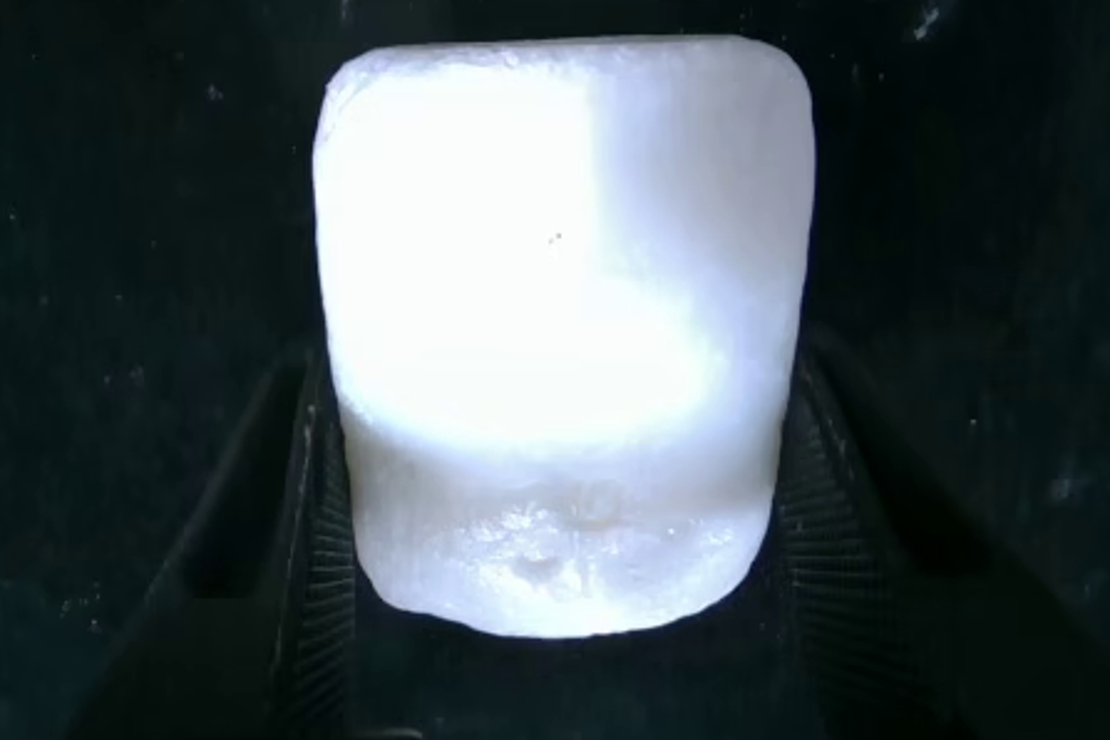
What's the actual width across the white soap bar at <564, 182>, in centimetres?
~6.1 centimetres
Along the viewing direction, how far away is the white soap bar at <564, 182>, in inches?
~3.7 inches
